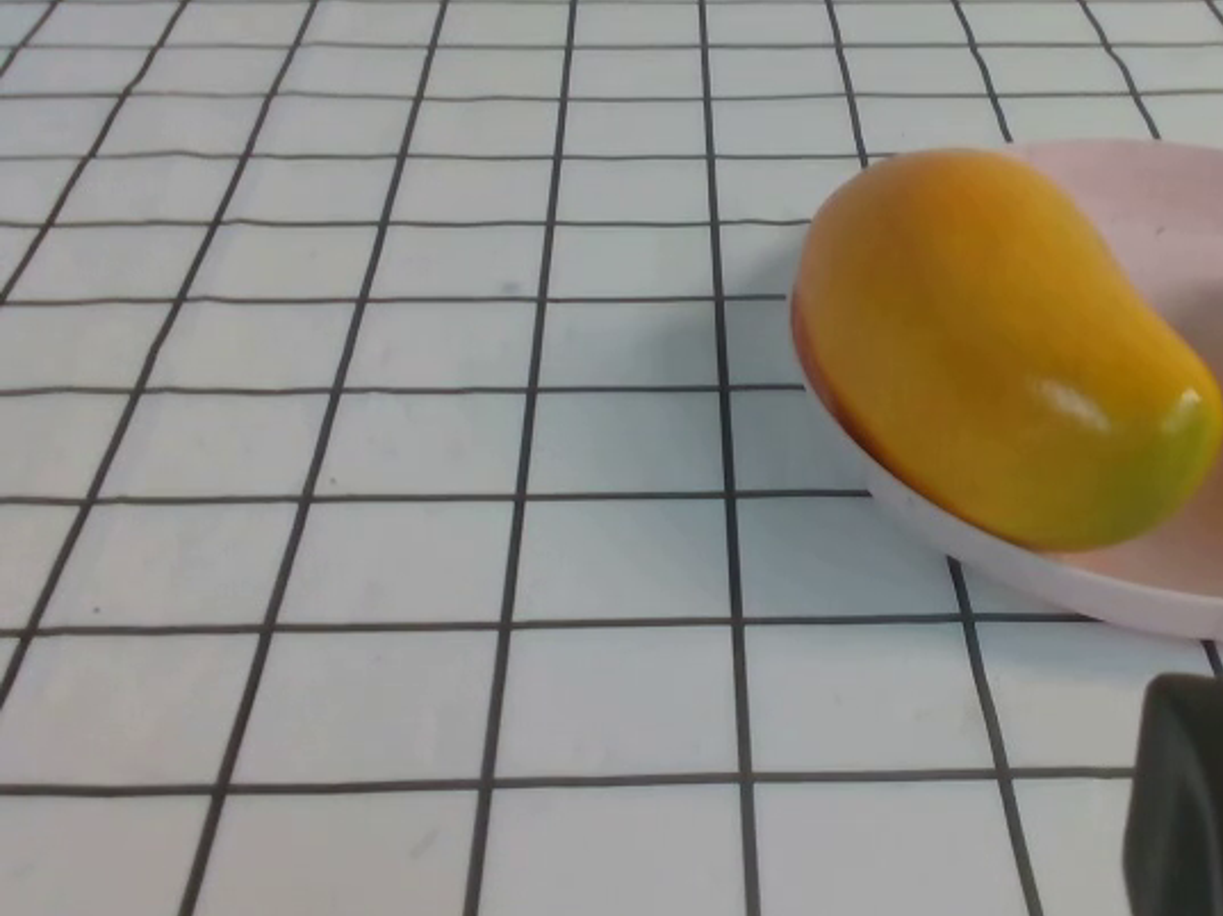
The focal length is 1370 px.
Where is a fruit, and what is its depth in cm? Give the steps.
Position in the image: (980, 340)
Opposite edges: (876, 454), (1115, 262)
Span in the image = sqrt((1115 - 876)^2 + (454 - 262)^2) = 307 px
True span ≈ 6.2 cm
Depth = focal length * true span / span in the image = 1370 * 6.2 / 307 = 27.7 cm
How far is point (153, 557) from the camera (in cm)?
30.1
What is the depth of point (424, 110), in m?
0.457
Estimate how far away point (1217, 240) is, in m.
0.392
